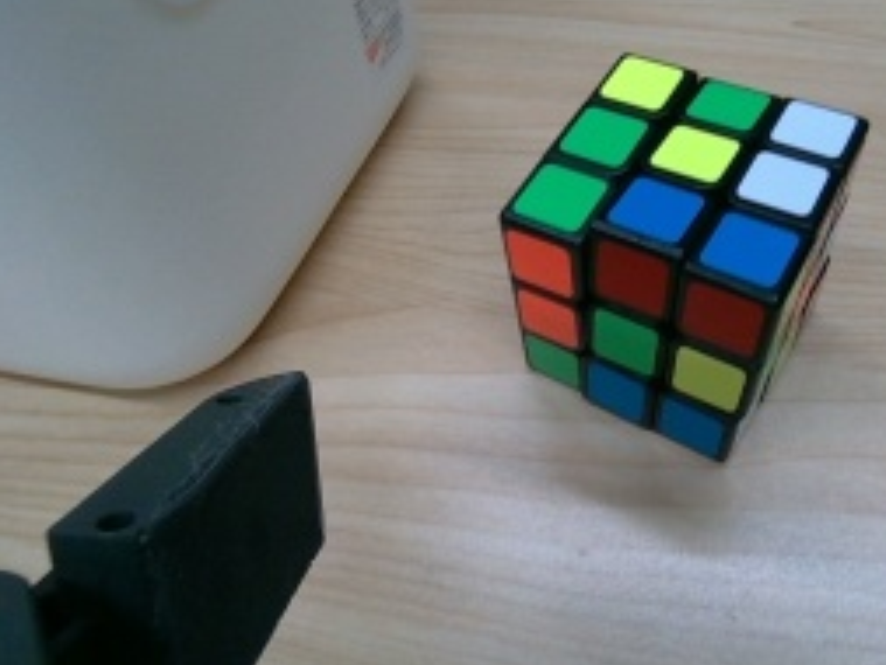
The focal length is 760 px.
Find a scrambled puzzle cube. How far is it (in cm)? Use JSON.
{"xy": [670, 215], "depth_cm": 13.9}
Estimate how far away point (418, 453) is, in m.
0.182
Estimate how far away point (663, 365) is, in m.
0.158
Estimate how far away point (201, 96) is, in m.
0.156
